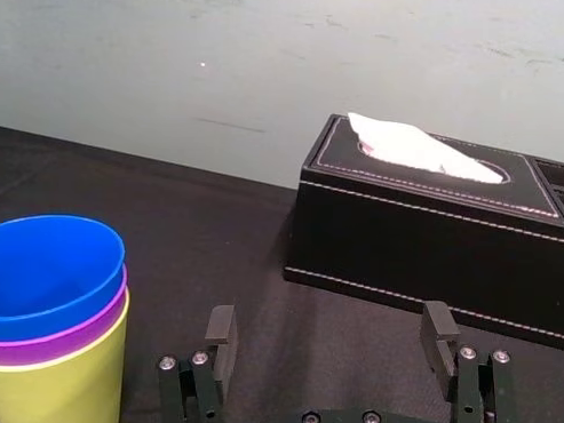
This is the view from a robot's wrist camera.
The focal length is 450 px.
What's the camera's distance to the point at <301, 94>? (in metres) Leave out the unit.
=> 0.687
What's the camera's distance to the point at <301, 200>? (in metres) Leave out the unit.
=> 0.308
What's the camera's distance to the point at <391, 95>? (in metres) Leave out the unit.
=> 0.654
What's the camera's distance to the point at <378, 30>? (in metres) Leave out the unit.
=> 0.617
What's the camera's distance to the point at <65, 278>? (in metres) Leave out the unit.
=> 0.208
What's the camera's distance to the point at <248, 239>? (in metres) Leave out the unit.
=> 0.386
